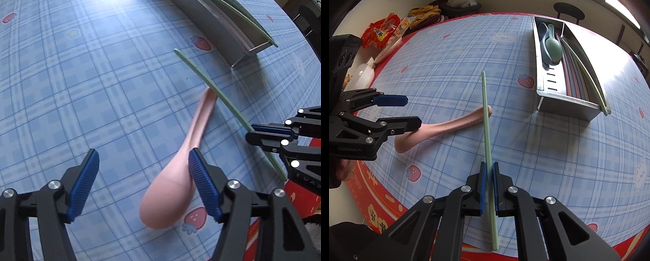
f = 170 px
### Is the blue plaid cloth near (40, 76) located more distant from the camera compared to pixel (247, 101)?
no

### What's the depth to pixel (48, 191)?
roughly 0.061 m

### Could you estimate how far pixel (92, 250) is from the camera?
roughly 0.120 m

### Need depth of pixel (151, 132) from the camera.
roughly 0.159 m

### So how far away from us is pixel (115, 96) in this picture?
roughly 0.158 m

### Pixel (113, 64) is less than 0.3 m from camera, true?
yes

